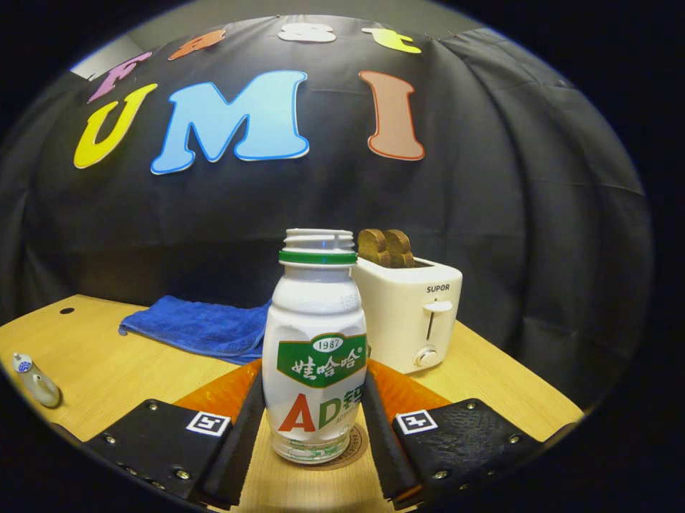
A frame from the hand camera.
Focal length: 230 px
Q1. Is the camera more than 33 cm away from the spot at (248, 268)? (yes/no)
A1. yes

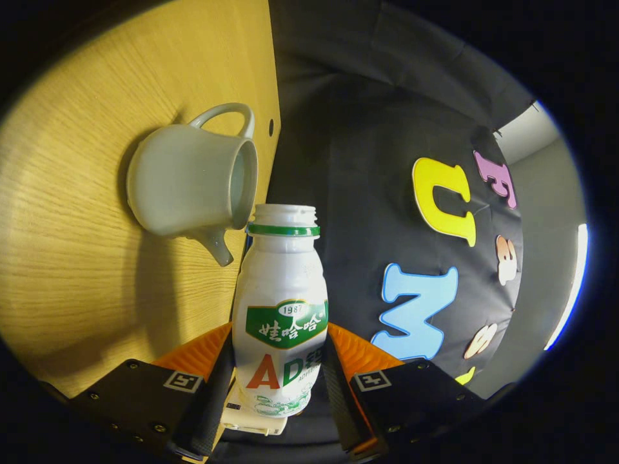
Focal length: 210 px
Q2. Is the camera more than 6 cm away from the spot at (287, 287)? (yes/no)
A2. yes

